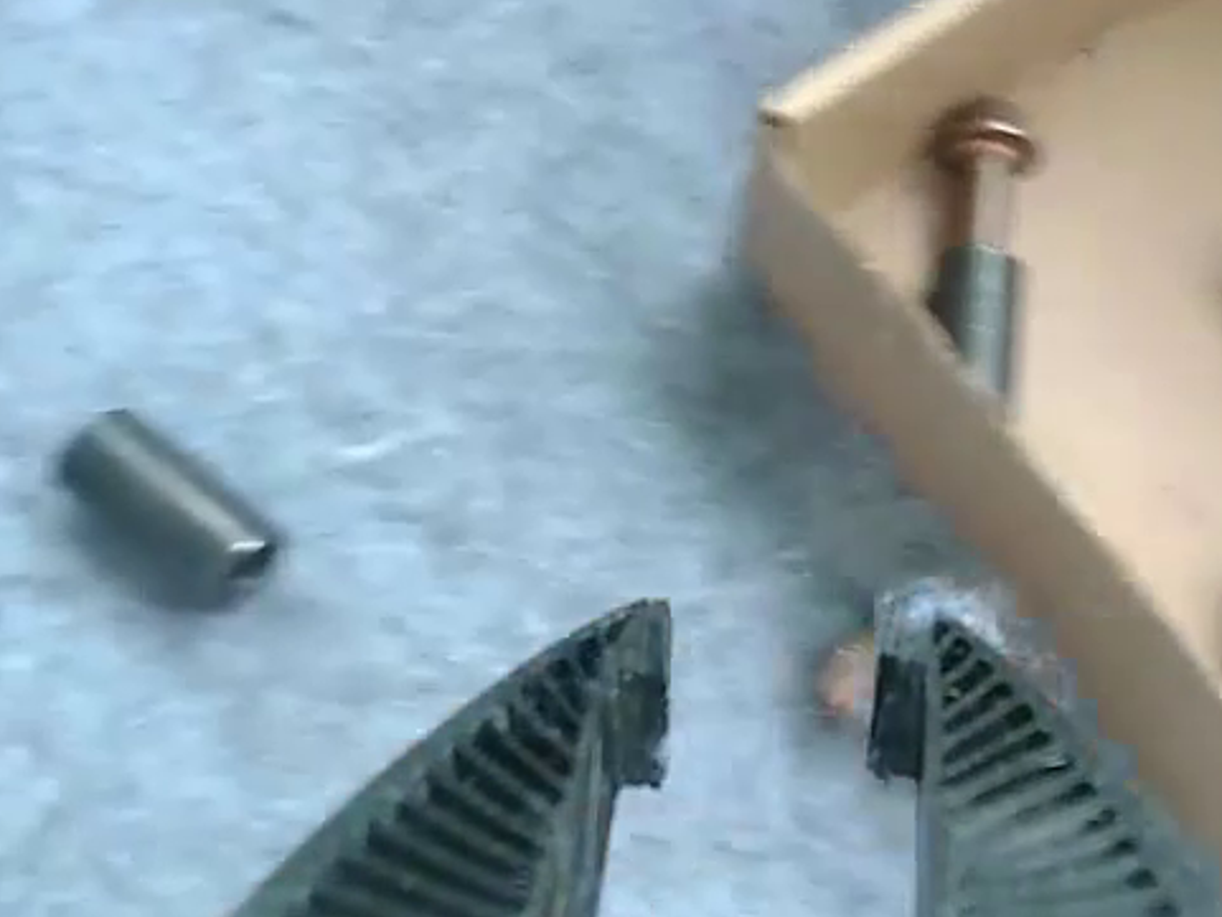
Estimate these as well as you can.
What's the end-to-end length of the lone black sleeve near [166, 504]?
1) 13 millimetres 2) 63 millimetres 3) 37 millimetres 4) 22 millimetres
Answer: 3
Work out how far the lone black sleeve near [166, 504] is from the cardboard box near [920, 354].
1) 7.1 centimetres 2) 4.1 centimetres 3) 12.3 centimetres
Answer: 3
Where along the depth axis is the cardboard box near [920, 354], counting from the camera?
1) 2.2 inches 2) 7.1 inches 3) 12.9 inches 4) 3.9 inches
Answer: 2
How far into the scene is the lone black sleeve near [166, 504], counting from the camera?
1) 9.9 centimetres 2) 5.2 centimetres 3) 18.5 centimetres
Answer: 3
